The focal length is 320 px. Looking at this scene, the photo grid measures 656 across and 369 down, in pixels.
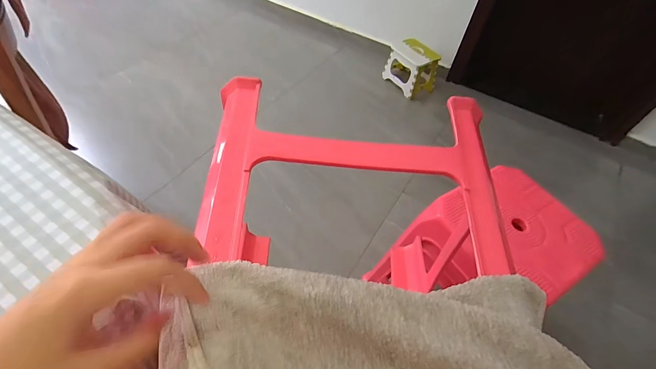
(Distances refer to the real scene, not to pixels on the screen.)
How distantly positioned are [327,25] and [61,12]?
1.67m

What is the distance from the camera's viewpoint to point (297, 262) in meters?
1.06

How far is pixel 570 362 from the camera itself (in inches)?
9.16

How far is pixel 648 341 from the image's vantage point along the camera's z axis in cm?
103.1

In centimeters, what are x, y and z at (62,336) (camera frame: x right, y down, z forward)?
(-13.8, 7.9, 16.7)

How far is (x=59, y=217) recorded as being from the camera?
14.11 inches

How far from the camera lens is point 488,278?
26.5 cm

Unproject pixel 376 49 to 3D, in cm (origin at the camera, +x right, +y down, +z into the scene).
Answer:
(25.8, -71.9, 171.6)

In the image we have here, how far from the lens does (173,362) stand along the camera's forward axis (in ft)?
0.71

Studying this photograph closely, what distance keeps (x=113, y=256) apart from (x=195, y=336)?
7.9 cm

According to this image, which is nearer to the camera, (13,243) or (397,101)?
(13,243)

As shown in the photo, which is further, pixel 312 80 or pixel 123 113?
pixel 312 80

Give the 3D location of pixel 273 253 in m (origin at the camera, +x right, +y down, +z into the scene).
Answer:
(-0.185, 0.233, 1.089)

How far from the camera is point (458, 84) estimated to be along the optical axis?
167.1cm

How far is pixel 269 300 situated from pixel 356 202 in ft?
3.48

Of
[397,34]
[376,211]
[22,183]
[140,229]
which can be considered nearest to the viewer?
[140,229]

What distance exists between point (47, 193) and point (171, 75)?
1.54 metres

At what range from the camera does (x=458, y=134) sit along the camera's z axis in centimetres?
38.7

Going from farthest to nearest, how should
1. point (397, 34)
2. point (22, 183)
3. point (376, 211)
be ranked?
point (397, 34)
point (376, 211)
point (22, 183)

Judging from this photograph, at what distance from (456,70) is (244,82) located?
4.989 ft

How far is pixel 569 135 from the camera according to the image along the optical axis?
4.400 ft

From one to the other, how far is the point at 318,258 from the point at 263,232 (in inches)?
8.52
